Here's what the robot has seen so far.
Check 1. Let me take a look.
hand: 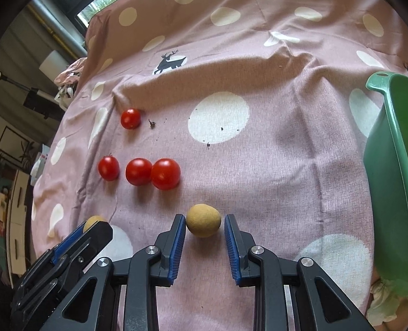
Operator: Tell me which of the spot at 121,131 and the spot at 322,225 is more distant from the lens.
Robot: The spot at 121,131 sits farther back.
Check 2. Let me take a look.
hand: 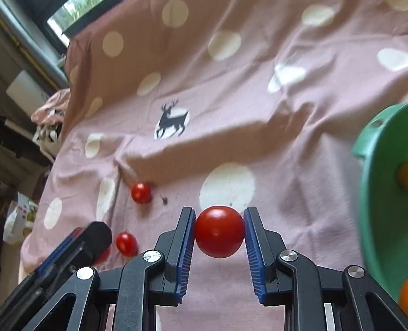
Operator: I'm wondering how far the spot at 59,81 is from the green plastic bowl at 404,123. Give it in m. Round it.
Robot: It comes to 1.34 m.
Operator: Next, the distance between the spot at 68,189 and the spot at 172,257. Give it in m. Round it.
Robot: My estimate is 0.43 m.
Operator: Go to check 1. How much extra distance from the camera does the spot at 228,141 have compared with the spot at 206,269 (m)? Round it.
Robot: Roughly 0.04 m.
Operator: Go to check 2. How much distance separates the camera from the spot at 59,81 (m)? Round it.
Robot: About 0.98 m.
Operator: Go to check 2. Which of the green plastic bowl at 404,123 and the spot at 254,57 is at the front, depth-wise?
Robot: The closer one is the green plastic bowl at 404,123.
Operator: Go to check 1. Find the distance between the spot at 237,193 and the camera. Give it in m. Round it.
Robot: Close to 0.13 m.
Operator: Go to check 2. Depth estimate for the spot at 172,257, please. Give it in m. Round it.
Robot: 0.08 m.
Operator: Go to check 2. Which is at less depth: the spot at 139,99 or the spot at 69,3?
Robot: Going with the spot at 139,99.
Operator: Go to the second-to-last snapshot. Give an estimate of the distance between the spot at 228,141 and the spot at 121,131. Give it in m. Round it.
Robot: 0.15 m
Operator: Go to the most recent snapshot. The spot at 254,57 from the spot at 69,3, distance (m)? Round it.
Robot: About 1.25 m, straight-line.
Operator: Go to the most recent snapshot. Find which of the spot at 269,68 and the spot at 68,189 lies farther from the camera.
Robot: My answer is the spot at 68,189.
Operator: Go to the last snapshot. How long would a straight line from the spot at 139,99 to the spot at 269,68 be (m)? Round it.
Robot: It's about 0.29 m.
